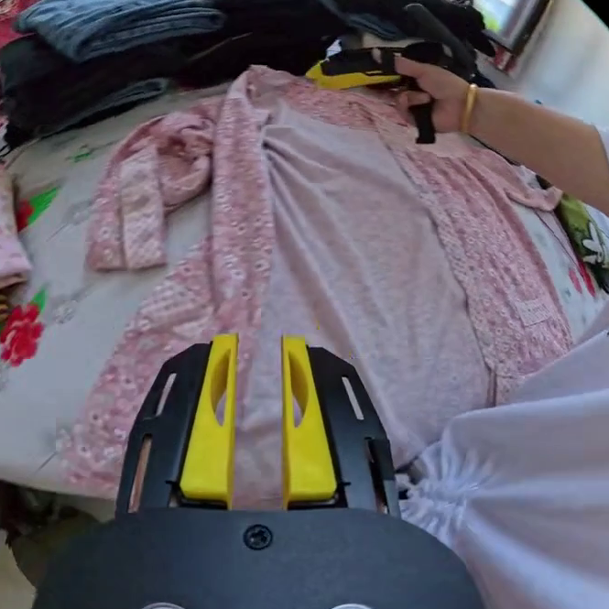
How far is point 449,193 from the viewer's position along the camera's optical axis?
392 millimetres

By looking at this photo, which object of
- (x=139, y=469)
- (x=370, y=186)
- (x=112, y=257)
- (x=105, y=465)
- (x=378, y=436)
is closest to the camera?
(x=139, y=469)

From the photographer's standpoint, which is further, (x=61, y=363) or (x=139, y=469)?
(x=61, y=363)

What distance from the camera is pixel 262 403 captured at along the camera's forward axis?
0.21 metres

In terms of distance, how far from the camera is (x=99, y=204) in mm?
262

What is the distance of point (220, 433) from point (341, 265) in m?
0.24

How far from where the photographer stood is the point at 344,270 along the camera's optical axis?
0.920 feet

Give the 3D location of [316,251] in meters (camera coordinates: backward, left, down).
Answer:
(-0.287, -0.014, -0.059)

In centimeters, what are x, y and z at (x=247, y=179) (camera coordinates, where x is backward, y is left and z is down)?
(-30.1, 6.6, -15.8)

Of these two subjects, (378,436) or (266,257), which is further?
(266,257)

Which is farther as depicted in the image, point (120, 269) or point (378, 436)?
point (120, 269)

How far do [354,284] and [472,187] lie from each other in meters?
0.38

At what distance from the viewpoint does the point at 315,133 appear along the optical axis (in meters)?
0.38

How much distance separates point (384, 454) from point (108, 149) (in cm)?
52.9

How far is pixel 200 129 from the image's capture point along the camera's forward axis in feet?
1.04

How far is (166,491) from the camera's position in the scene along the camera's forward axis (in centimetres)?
4.8

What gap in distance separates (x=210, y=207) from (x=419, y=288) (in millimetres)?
273

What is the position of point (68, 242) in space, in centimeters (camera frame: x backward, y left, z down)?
(-24.0, 29.8, -9.3)

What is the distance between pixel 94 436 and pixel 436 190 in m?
0.56

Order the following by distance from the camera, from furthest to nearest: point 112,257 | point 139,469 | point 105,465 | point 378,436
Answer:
point 112,257 > point 105,465 > point 378,436 > point 139,469

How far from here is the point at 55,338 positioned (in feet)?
0.64

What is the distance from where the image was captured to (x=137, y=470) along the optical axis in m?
0.05

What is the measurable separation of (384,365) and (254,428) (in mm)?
137
